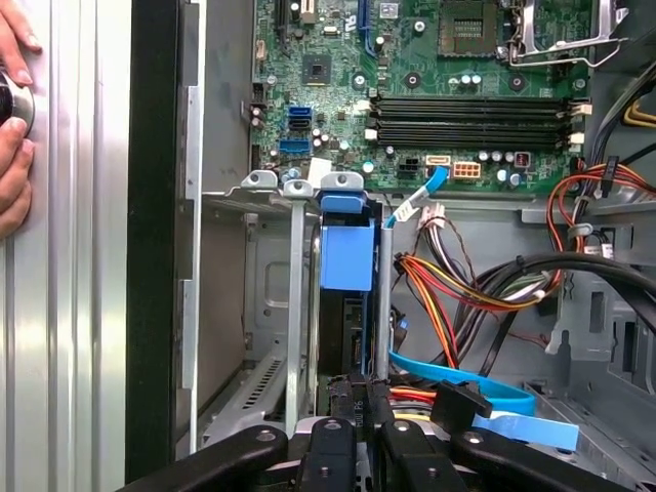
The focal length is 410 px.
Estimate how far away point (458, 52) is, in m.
0.297
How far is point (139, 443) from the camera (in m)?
0.160
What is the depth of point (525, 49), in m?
0.289
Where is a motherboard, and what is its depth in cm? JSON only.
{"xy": [391, 91], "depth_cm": 30.3}
